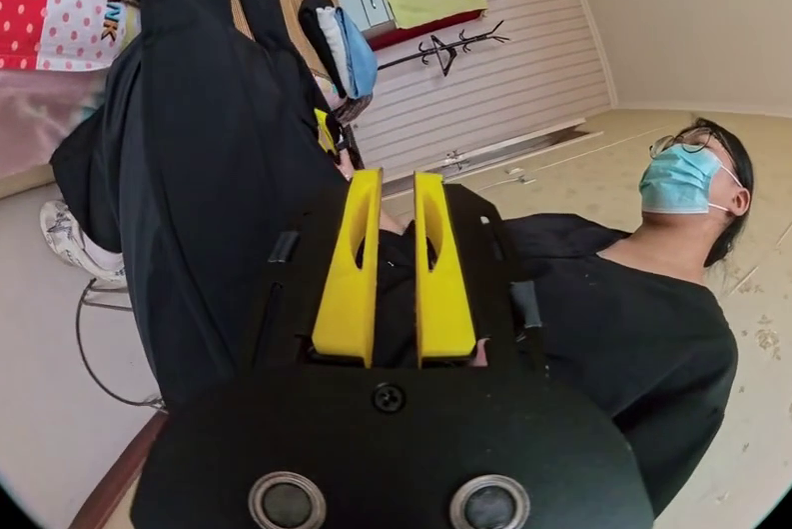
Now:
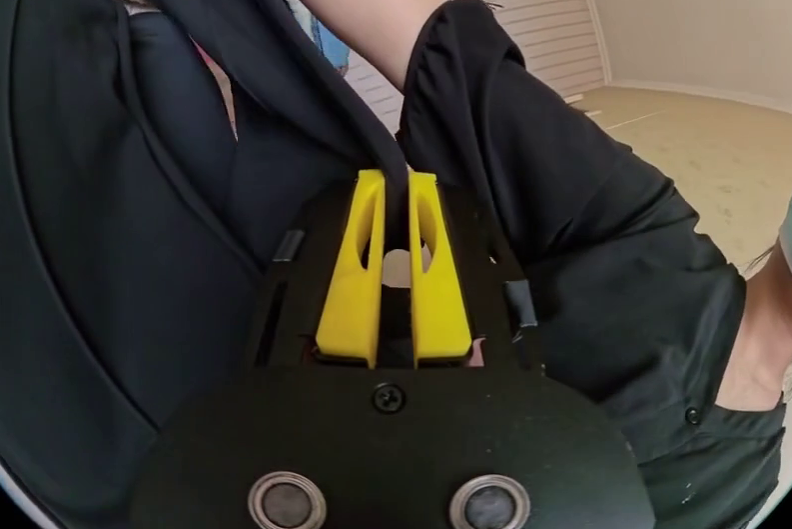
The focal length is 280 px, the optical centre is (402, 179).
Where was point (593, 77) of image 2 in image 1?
[600, 101]
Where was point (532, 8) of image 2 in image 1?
[539, 39]
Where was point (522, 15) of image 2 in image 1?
[529, 46]
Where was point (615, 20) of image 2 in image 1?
[617, 45]
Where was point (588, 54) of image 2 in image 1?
[594, 80]
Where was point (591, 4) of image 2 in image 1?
[595, 32]
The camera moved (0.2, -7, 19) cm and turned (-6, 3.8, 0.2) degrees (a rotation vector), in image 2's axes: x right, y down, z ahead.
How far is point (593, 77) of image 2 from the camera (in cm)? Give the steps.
In image 1: (600, 101)
Lens distortion: too large to triangulate
Estimated depth: about 245.3 cm
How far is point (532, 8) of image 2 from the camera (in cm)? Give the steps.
In image 1: (539, 39)
Lens distortion: too large to triangulate
Estimated depth: about 224.6 cm
